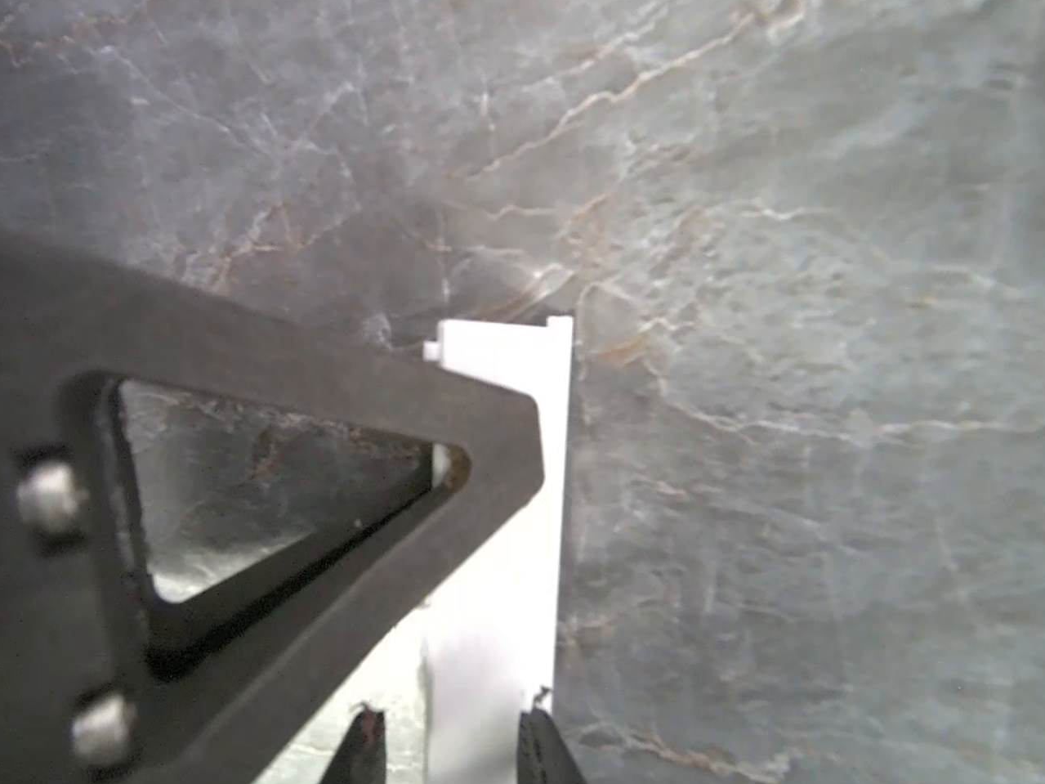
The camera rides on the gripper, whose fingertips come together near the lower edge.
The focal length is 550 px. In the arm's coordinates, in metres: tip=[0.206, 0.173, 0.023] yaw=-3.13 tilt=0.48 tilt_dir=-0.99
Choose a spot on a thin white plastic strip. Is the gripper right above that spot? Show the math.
Thin white plastic strip: pixel (497, 636)
Spot straight below the gripper: (448, 747)
Error right in the picture ~ 0.008 m
Error up in the picture ~ 0.019 m
Picture right, in the arm's axes = (cos(yaw), sin(yaw)) = (cos(-3.13), sin(-3.13)) = (-1.000, -0.012)
Picture up, in the arm's axes = (-sin(yaw), cos(yaw)) = (0.012, -1.000)
Move = error right * picture right + error up * picture up = 0.008 * (-1.000, -0.012) + 0.019 * (0.012, -1.000) = (-0.008, -0.019) m
Target = tip + move = (0.206, 0.173) + (-0.008, -0.019) = (0.198, 0.154) m
Distance to move = sqrt((-0.008)**2 + (-0.019)**2) = 0.021 m
Lined up (within 0.02 m)? 0.021 >= 0.02, so no
